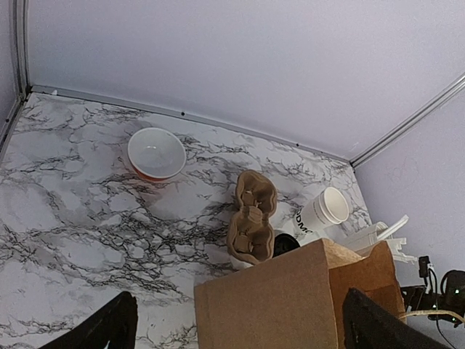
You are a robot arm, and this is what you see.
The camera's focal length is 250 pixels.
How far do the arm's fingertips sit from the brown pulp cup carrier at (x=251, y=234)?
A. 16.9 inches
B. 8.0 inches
A
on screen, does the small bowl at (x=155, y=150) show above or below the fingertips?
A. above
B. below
A
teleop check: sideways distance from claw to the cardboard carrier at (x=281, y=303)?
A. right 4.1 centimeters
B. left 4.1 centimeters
A
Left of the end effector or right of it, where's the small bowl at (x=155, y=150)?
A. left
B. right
A
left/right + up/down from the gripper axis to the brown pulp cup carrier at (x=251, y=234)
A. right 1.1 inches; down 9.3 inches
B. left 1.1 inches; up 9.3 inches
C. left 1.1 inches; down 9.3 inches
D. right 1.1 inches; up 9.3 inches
A
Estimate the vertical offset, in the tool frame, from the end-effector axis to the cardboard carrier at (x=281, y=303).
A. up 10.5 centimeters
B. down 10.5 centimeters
B
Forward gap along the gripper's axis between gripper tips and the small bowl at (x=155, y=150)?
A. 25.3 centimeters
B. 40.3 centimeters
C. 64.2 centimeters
B
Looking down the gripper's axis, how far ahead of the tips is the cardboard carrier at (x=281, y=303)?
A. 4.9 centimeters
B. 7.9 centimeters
B
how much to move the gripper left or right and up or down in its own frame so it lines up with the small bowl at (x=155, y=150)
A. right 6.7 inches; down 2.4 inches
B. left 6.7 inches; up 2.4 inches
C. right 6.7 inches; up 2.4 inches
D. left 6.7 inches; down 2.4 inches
D
